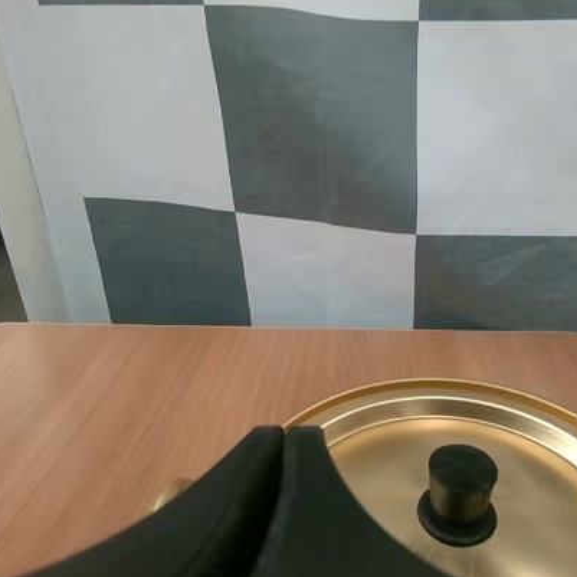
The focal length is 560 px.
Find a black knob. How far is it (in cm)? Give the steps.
Position in the image: (458, 515)
Edges: (457, 445), (457, 546)
Size in pixels = 546 - 445 = 101 px
Actual size ≈ 3.4 cm
Distance from the camera = focal length × actual size / size in pixels = 560 × 3.4 / 101 = 18.9 cm
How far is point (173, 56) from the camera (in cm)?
42.4
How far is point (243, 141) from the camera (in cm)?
44.2
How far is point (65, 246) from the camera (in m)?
0.533
